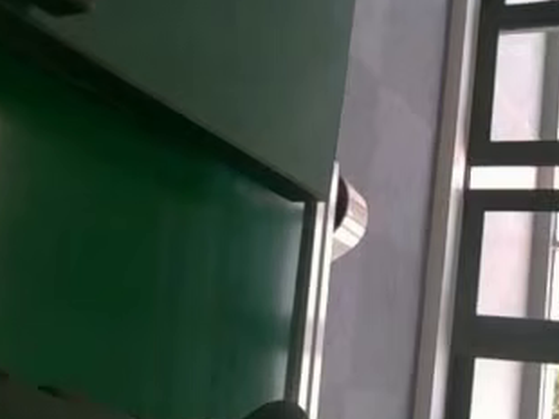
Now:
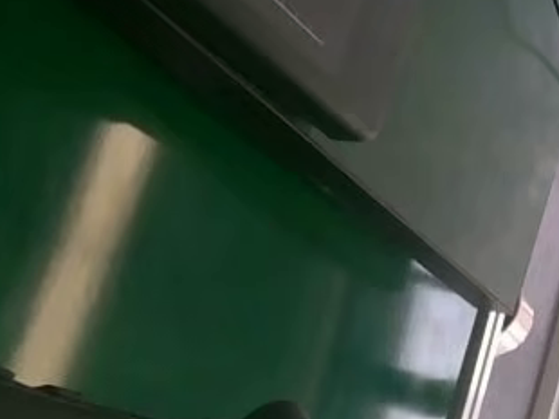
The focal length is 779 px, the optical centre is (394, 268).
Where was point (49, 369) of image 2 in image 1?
out of view
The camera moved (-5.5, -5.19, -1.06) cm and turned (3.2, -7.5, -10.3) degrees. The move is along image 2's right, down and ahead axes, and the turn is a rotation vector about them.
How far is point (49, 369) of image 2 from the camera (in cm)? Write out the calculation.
Same point in image 1: out of view, so can't triangulate
Estimated depth ~ 33.5 cm
